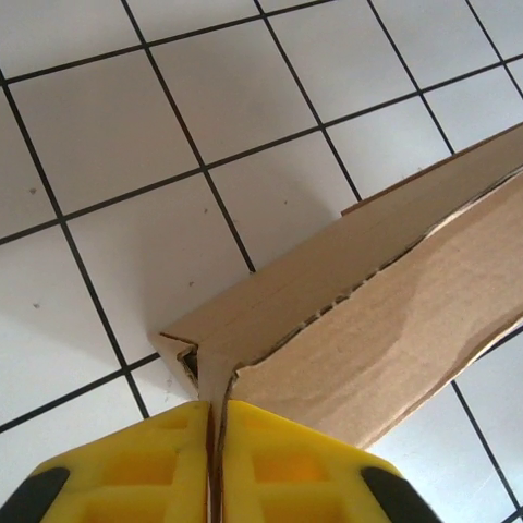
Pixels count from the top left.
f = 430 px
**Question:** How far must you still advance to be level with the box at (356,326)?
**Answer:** The fingertips would draw level with the box at (356,326) after a forward move of 2.9 centimeters.

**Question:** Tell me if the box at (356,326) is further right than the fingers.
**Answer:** Yes

